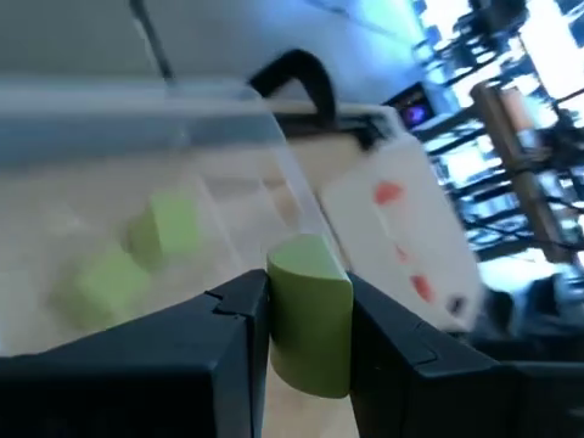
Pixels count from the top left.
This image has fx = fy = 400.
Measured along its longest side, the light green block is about 43 mm.
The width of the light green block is 18 mm.
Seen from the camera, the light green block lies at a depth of 86 mm.
